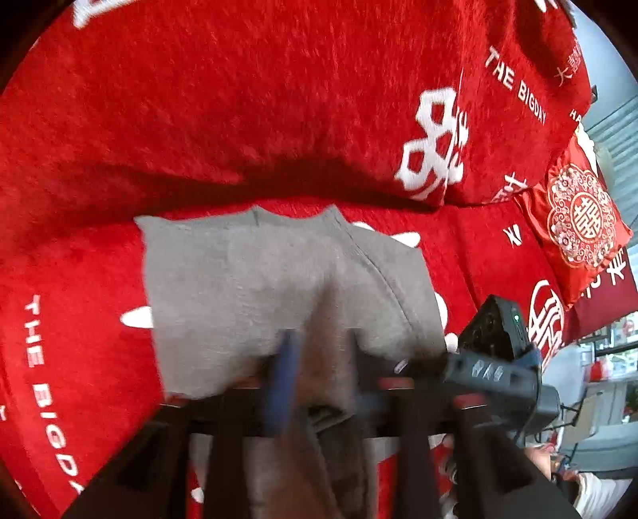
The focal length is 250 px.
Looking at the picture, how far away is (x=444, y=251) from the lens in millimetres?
317

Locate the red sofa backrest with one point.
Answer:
(278, 80)

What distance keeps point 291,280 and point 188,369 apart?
0.125 meters

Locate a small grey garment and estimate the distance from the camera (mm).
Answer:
(259, 288), 219 mm

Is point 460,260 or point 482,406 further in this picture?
point 460,260

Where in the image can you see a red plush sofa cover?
[199, 119]

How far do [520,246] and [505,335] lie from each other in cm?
42.0

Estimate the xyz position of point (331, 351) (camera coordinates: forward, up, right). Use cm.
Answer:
(20.2, -6.6, 1.0)

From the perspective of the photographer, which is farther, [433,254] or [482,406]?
[433,254]

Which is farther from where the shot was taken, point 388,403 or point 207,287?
point 207,287

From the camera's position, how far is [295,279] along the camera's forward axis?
0.227m

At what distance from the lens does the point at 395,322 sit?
21.4cm

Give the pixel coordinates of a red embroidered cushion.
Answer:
(577, 227)

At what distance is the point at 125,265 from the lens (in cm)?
19.1

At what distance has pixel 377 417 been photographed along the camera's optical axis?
7.4cm

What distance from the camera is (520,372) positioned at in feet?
0.378

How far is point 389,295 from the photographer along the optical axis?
0.735 ft

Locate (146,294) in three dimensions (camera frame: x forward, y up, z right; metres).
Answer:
(0.191, -0.020, -0.164)

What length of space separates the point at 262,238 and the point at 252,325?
0.272 feet

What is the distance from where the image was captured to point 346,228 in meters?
0.256

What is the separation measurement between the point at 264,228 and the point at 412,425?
8.45 inches
